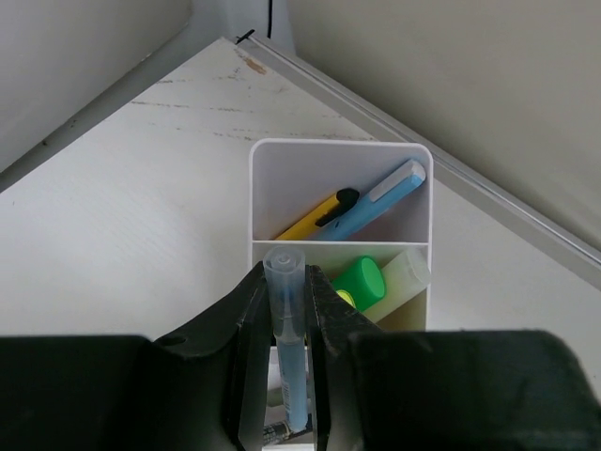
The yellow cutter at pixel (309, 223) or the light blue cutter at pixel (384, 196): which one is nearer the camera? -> light blue cutter
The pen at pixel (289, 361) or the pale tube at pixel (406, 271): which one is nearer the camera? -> pen
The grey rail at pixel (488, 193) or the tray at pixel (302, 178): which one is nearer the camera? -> tray
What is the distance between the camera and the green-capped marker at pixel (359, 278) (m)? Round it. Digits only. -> 0.20
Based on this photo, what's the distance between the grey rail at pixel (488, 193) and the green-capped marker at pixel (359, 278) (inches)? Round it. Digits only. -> 9
